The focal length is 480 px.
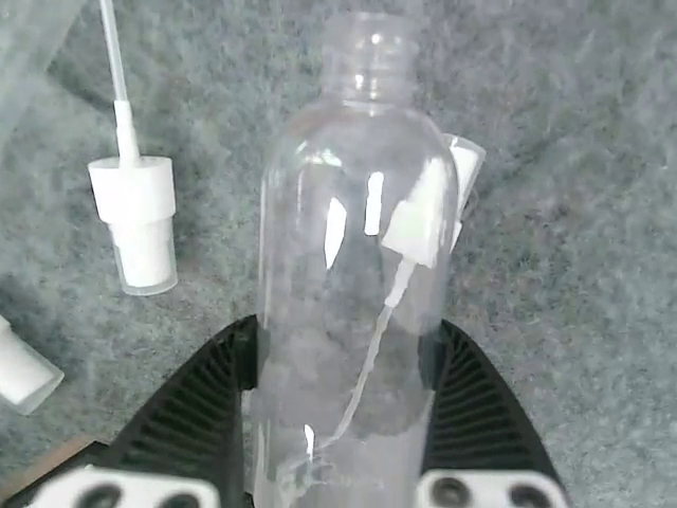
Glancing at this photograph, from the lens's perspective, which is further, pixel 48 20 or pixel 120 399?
pixel 120 399

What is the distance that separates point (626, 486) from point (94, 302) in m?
0.244

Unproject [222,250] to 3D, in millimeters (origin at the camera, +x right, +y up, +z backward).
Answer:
(-47, 2, -177)

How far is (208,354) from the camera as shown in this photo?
0.368ft

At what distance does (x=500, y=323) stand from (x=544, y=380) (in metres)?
0.034

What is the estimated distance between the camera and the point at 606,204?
192 millimetres

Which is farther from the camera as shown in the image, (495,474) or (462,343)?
(462,343)

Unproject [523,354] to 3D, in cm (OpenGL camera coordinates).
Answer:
(7.2, -4.1, -19.9)

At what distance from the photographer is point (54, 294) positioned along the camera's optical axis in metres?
0.174

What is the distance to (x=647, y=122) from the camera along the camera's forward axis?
0.621ft

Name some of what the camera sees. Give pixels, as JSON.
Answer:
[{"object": "bottle", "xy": [349, 243]}]

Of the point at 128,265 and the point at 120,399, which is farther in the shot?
the point at 120,399

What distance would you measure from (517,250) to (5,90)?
191 mm

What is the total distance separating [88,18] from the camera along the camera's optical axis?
0.512 feet

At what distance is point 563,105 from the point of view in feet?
0.592

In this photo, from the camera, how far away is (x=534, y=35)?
0.573 ft

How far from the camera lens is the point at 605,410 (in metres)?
0.211

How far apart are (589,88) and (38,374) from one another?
0.746ft
